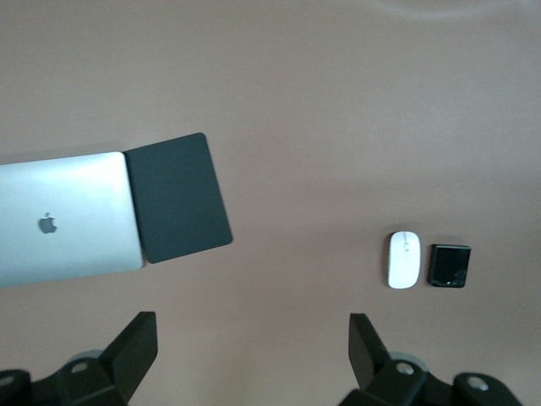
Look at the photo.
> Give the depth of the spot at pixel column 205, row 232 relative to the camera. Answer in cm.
59.8 cm.
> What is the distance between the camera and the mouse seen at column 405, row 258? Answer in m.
0.613 m.
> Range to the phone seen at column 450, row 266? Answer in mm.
630 mm.
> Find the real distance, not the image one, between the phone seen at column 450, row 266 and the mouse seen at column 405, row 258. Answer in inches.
3.9 in.
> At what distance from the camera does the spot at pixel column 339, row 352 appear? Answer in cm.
65.0 cm.
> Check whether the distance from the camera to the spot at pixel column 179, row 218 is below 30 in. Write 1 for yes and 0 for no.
1
